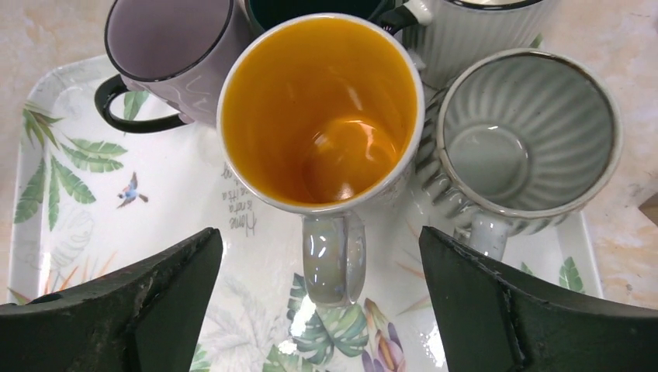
Prompt: Say how much deeper point 486,140 sits than point 192,89.
Response: 1.2 in

Prompt: How far would I have to move to get from point 159,102 to point 192,89 in a straight line?
Response: 4.6 in

Prompt: Quick one: depth of point 70,353?
Response: 2.4 in

